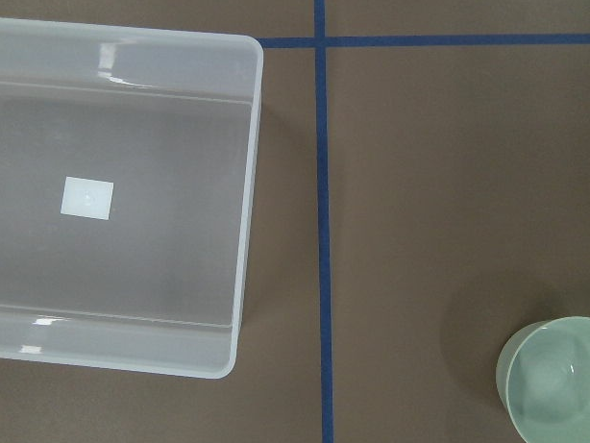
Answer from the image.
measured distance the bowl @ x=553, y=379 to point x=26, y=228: 19.5 inches
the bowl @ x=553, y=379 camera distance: 15.9 inches
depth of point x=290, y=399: 15.7 inches
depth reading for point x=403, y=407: 15.8 inches
